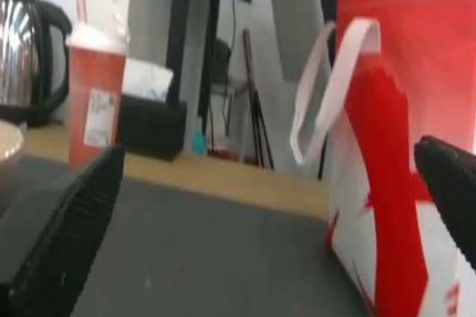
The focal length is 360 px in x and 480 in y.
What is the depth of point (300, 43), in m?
2.000
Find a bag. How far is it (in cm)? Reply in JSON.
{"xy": [467, 50], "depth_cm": 29.4}
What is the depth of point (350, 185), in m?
0.404
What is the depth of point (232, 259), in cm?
46.4
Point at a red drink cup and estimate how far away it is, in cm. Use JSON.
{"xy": [98, 54], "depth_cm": 49.2}
